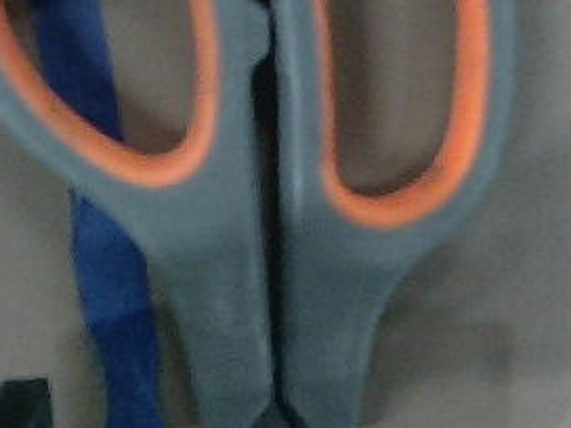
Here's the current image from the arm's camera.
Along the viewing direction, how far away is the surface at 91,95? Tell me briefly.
The depth is 5 inches.
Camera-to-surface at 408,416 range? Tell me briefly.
Roughly 6 inches from the viewpoint.
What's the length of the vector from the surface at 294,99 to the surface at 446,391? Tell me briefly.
2 inches
